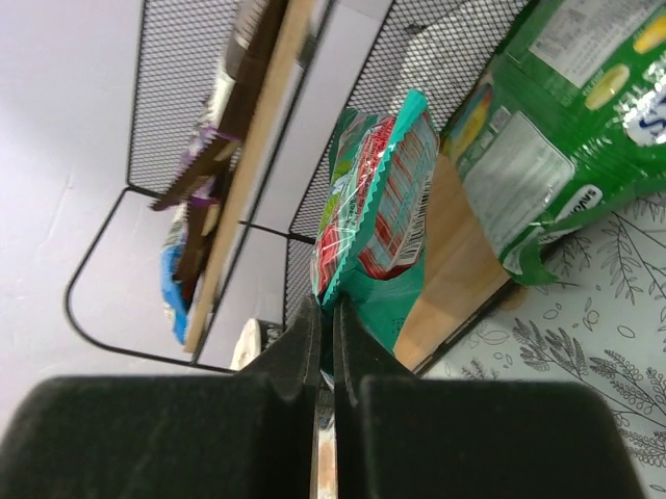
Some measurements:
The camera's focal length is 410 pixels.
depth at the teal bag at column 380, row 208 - 5 in
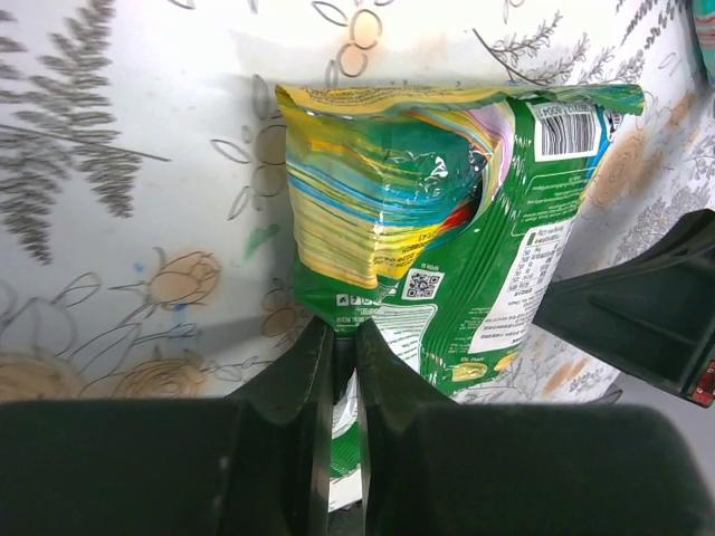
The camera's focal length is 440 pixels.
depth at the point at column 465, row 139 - 4 in
